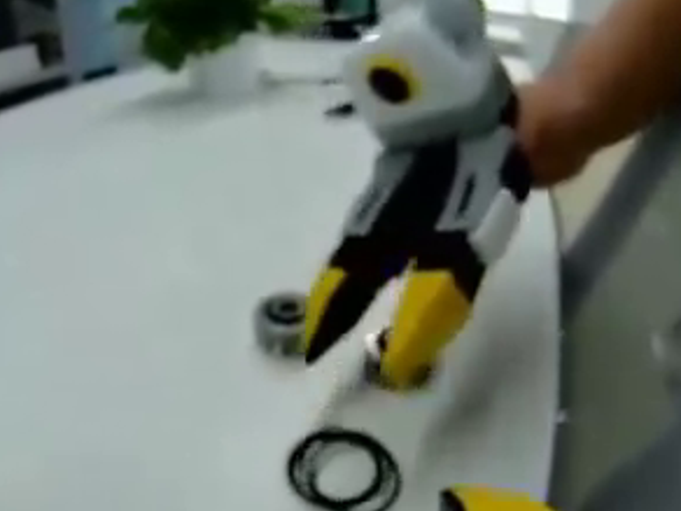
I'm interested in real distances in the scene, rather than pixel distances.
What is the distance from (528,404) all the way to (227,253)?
25.2cm

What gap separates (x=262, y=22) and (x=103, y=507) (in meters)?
0.907

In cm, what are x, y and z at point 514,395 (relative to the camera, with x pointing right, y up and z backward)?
(10.3, -7.7, -26.6)

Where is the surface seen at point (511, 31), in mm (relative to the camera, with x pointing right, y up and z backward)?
(1749, 2069, -4203)

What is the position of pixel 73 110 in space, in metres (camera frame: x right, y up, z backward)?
(-0.554, 0.320, -0.915)

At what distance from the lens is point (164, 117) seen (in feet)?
2.607

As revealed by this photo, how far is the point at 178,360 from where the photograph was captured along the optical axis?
10.75 inches

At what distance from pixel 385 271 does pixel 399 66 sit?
0.104 m

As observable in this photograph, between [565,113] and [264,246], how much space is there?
0.251 metres

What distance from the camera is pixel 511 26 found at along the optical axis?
4288mm

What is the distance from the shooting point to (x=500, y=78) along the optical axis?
9.31 inches

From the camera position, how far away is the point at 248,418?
0.240 m

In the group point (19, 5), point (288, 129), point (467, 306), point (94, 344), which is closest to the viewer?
point (467, 306)

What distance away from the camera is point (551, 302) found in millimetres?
348

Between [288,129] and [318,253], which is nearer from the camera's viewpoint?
[318,253]

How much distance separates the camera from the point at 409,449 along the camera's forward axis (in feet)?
0.757

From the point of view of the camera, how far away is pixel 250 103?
0.879m

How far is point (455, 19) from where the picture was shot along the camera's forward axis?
0.220m

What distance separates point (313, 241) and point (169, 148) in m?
0.339

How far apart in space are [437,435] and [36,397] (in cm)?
22.1

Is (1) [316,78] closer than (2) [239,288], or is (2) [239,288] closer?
(2) [239,288]

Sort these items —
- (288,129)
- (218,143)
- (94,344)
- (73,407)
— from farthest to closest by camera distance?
(288,129), (218,143), (94,344), (73,407)

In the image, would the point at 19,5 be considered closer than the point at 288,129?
No
